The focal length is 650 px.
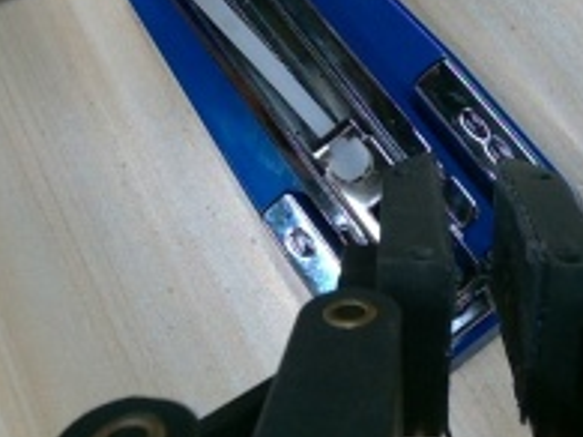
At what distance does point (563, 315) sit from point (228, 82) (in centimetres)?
10.0

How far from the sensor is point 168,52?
16.4cm

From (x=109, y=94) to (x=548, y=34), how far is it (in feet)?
0.377

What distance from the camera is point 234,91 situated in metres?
0.148

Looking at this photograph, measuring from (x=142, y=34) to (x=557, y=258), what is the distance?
0.467 ft

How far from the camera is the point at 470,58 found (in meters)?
0.148

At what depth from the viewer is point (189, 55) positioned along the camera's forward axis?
0.523 feet

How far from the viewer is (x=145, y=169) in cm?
17.4

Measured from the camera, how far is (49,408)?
17.4 centimetres

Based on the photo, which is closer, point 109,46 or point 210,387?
point 210,387

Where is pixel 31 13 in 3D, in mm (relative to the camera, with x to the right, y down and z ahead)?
(-72, -59, 196)

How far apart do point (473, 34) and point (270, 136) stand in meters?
0.055

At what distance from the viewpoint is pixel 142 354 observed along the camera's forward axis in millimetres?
167

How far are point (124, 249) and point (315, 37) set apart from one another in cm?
7.5

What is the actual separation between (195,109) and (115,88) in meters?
0.036

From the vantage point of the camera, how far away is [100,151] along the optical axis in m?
0.180

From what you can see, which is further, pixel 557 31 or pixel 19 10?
pixel 19 10

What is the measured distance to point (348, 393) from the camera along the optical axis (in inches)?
2.25

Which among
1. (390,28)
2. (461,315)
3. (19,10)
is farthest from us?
(19,10)

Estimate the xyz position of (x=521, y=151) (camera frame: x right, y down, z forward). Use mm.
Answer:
(45, -13, 122)

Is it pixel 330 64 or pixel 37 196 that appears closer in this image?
pixel 330 64

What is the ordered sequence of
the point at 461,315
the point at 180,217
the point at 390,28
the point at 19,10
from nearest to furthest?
the point at 461,315 → the point at 390,28 → the point at 180,217 → the point at 19,10

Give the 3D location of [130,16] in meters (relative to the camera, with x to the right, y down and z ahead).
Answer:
(-0.043, -0.055, 0.184)
